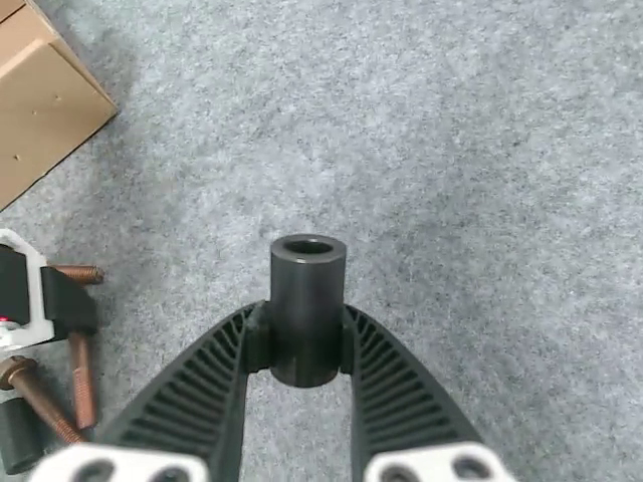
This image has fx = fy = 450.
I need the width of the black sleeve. 18 mm or so.
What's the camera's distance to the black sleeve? I'd estimate 111 mm.
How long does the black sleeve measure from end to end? It comes to about 41 mm.
